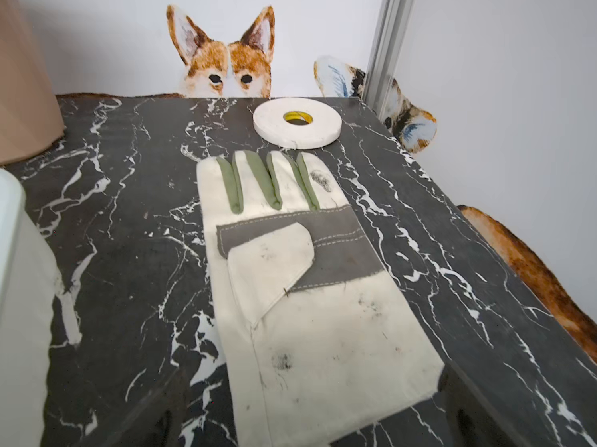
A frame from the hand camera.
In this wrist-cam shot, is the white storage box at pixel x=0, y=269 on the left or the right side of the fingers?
left
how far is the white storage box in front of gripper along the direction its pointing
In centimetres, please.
3.4 cm
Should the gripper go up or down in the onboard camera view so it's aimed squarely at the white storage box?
up
